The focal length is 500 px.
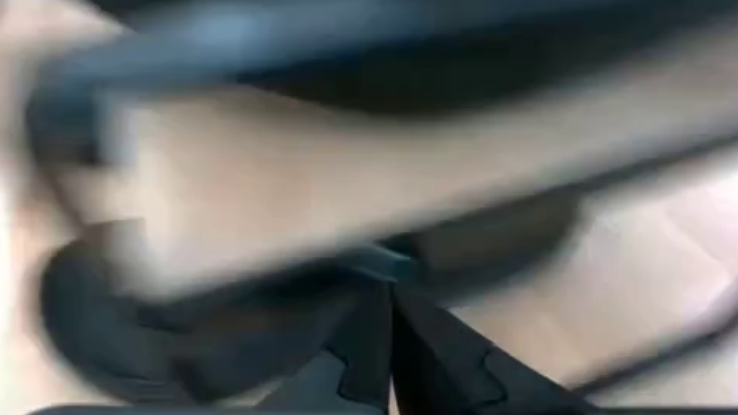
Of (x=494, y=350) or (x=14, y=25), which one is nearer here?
(x=494, y=350)

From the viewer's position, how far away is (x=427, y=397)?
74 mm

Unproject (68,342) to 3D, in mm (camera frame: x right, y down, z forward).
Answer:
(-120, 54, 191)

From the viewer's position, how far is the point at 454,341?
0.246ft

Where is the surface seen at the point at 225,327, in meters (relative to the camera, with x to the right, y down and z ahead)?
(-0.059, 0.049, 0.199)

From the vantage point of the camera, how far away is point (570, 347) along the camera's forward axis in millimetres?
219

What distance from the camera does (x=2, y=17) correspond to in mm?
412

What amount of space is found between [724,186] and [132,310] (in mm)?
309

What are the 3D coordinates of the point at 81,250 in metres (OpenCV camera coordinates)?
(-0.134, 0.020, 0.222)

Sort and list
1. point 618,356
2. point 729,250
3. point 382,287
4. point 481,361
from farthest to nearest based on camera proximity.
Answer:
point 729,250 → point 618,356 → point 382,287 → point 481,361

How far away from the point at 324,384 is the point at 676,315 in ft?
0.74

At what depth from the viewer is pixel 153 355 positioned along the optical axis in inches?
7.47

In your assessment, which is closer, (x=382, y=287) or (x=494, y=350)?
(x=494, y=350)

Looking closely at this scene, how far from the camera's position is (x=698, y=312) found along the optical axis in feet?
0.76

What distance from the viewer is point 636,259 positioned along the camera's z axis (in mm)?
252

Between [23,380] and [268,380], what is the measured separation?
10.9 centimetres

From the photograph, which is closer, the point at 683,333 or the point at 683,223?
the point at 683,333

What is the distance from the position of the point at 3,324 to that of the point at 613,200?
312mm

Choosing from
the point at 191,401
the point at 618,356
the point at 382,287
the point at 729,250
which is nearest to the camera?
the point at 382,287

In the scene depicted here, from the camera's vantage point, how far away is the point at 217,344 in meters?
0.20

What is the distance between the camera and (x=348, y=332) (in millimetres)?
77

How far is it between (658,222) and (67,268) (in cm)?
29.1

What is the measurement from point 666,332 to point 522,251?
70mm
